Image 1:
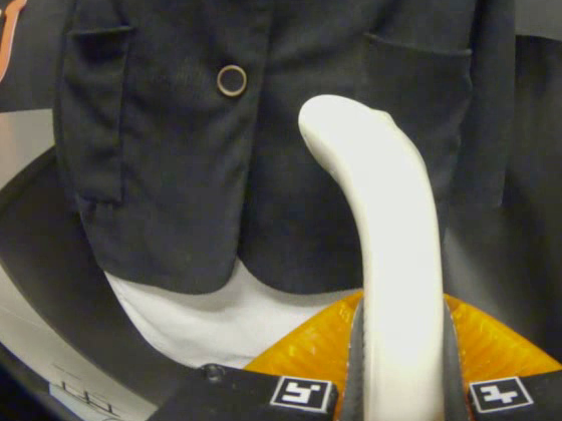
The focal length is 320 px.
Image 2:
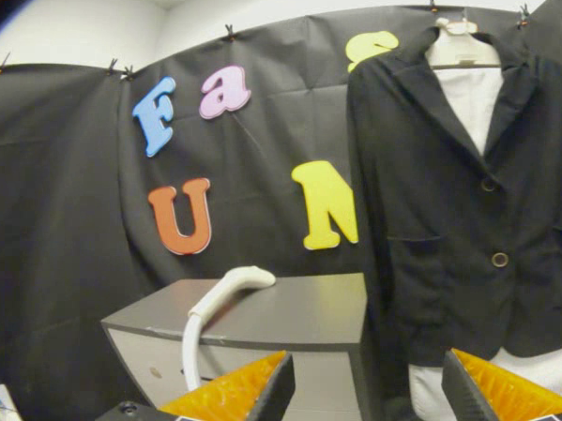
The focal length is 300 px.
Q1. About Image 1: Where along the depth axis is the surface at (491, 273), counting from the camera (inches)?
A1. about 22.4in

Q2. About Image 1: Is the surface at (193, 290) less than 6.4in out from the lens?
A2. nope

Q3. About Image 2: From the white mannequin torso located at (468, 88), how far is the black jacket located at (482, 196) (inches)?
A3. about 8.2in

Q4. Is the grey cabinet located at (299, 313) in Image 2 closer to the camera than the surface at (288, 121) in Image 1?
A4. nope

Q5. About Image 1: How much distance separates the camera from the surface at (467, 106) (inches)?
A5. about 8.2in

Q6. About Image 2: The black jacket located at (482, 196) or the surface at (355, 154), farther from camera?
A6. the surface at (355, 154)

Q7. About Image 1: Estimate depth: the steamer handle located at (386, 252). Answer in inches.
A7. about 4.5in

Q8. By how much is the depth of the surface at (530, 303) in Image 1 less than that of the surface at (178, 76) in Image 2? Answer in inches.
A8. 23.6in

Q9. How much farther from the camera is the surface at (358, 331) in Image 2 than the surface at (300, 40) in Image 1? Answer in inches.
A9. 7.4in

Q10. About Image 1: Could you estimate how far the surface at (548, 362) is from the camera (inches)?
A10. about 2.5in

